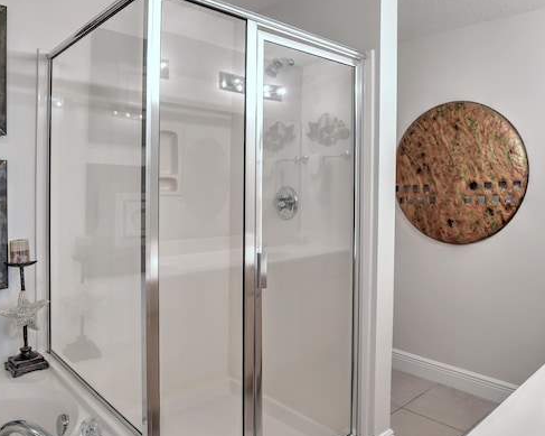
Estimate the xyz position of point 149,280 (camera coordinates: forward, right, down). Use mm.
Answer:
(1569, -403, 204)

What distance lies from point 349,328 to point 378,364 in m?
0.23

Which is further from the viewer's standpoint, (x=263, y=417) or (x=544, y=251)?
(x=544, y=251)

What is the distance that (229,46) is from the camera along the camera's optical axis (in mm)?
1810

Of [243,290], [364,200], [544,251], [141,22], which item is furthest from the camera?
[544,251]

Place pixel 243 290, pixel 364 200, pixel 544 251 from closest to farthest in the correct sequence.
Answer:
pixel 243 290
pixel 364 200
pixel 544 251

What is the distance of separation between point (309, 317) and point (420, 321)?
1470 mm

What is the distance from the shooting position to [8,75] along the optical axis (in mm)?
2206

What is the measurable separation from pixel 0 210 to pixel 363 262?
1.72m

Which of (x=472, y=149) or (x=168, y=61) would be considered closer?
(x=168, y=61)

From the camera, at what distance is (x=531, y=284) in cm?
281

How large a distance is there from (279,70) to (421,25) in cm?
158

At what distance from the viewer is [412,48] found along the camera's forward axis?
331 cm

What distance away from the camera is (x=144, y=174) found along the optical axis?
5.04 ft

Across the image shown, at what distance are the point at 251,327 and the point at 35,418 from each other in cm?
95

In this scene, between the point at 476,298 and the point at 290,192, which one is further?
the point at 476,298

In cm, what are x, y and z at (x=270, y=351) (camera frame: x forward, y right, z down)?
(204, -1, 57)

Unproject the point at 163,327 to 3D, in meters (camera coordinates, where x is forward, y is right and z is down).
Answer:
(1.82, -0.41, 0.41)

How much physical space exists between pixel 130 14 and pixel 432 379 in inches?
118

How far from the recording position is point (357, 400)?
2.36m

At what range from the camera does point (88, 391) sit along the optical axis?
1.94 metres

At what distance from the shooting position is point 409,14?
282 cm

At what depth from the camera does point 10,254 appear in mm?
2152
